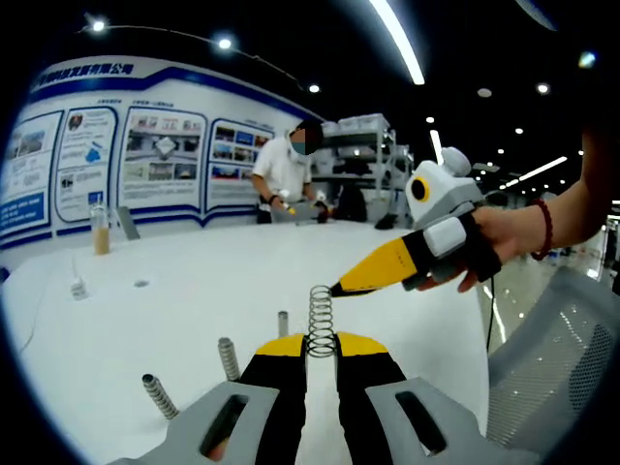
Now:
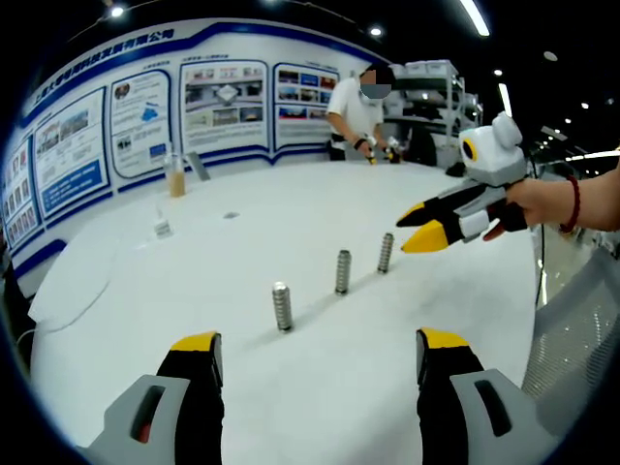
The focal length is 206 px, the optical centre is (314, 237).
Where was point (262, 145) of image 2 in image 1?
[193, 205]
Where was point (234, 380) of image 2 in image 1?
out of view
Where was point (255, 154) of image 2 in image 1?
[186, 214]
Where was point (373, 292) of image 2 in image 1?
hidden
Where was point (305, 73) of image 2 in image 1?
[241, 131]
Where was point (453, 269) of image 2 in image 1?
[380, 338]
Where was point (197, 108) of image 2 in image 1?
[136, 157]
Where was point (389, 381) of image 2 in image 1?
out of view
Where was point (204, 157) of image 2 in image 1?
[137, 213]
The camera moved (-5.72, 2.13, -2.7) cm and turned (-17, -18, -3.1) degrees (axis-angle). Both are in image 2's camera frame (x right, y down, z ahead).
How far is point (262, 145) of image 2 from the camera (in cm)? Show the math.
Match in image 1: (193, 205)
Lens distortion: too large to triangulate
Depth by eye: about 206.7 cm
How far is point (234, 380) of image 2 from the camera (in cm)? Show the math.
Match in image 1: out of view, so can't triangulate
Depth by eye: about 13.9 cm
